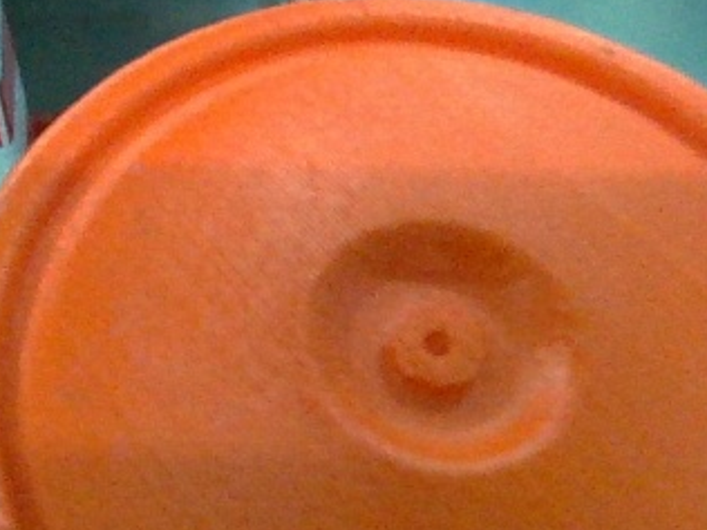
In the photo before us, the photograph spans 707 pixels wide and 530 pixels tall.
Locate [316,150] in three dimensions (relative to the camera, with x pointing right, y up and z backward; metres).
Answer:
(-0.003, 0.009, -0.074)

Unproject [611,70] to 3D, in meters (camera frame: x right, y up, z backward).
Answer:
(0.020, 0.015, -0.074)

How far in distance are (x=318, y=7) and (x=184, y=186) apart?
0.72 inches

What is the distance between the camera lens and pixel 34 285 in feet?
0.235

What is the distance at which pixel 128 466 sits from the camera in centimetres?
7.0

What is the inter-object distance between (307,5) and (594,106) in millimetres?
24

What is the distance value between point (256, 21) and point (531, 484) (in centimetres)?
4.3

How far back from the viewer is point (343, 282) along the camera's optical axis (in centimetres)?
7.3

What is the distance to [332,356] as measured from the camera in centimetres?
7.2

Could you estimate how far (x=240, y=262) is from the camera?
0.239 feet

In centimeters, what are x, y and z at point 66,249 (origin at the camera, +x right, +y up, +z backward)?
(-2.4, 0.1, -7.2)

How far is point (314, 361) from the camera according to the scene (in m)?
0.072

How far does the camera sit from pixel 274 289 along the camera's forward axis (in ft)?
0.239

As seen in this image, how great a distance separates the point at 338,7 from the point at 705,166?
0.103ft

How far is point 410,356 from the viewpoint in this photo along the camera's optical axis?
0.234 ft

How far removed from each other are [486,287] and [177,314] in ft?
0.082

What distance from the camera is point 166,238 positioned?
73mm
